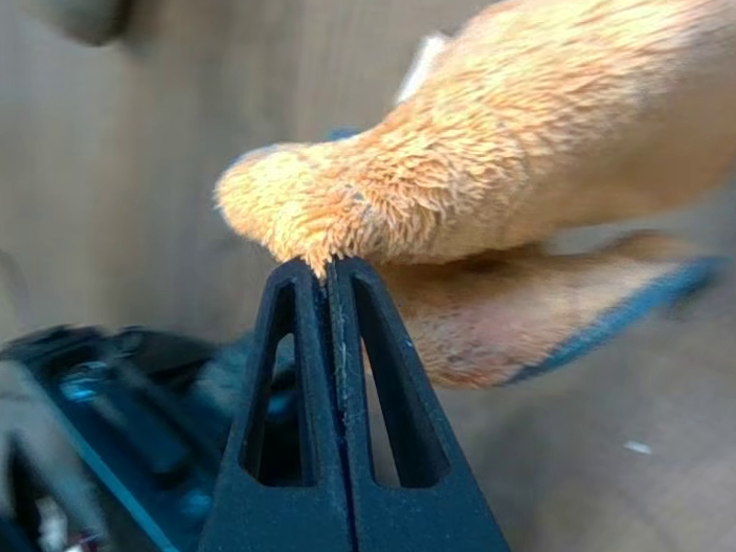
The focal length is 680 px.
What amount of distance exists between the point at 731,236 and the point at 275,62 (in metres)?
0.369

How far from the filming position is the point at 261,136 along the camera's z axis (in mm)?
628

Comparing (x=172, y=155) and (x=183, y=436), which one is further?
(x=172, y=155)

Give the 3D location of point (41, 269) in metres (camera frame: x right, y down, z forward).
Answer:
(-0.509, -0.010, 0.994)

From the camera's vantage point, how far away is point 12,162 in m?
0.944

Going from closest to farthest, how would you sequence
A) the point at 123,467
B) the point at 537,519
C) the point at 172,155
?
the point at 123,467 → the point at 537,519 → the point at 172,155

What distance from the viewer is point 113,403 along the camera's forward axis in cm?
49.6

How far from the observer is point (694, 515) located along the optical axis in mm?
492

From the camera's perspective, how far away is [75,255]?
2.988ft

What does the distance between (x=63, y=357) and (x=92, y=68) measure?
14.96 inches

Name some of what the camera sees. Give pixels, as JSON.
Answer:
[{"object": "cloth", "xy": [537, 141]}]

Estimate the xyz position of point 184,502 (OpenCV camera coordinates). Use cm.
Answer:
(-12.9, 16.0, 45.5)

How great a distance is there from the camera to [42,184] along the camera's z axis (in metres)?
0.908

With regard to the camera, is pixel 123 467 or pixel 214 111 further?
pixel 214 111

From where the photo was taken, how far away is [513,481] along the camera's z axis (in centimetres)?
57.7

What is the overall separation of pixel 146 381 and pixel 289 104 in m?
0.268

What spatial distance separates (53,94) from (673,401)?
2.479ft

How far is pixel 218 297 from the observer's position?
74.4 centimetres
